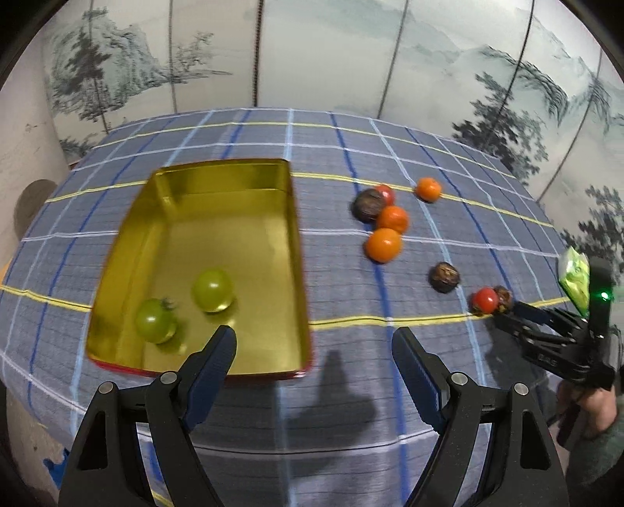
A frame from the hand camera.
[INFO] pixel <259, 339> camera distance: 0.187 m
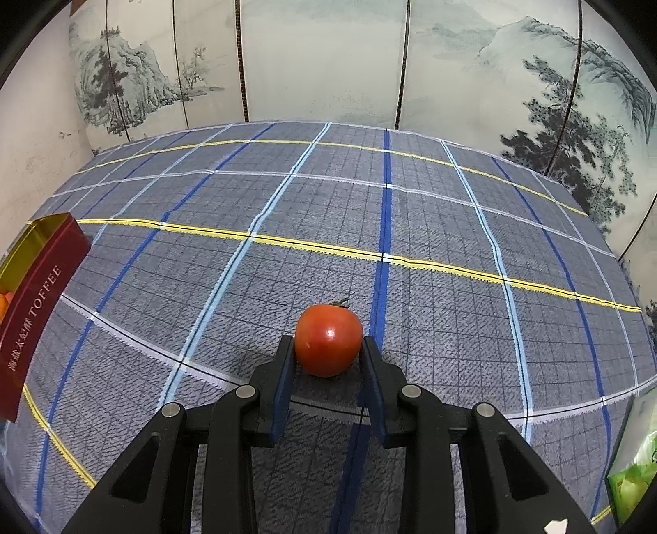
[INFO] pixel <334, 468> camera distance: 0.092 m
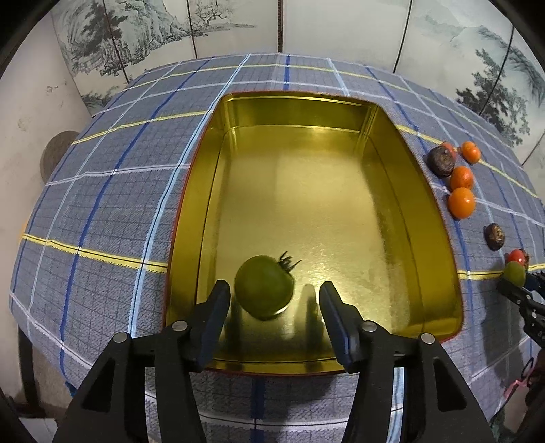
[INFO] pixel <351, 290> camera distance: 0.141 m
